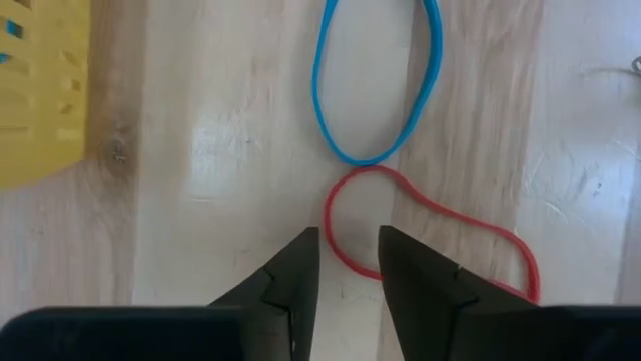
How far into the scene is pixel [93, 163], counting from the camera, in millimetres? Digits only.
106

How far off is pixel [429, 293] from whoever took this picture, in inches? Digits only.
2.7

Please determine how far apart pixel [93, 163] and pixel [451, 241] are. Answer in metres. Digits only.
0.125

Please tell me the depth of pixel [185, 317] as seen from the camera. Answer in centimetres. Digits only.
3.4

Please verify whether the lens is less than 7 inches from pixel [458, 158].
Yes.

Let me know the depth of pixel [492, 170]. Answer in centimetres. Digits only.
11.5

